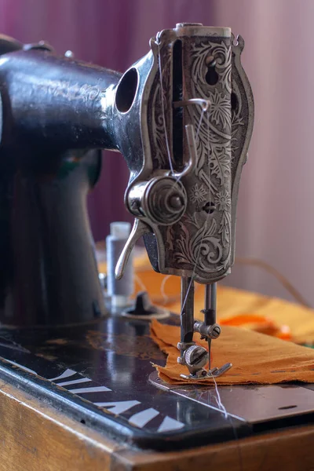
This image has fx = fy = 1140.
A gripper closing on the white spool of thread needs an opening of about 1.7 cm.
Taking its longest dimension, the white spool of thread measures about 5.6 cm.
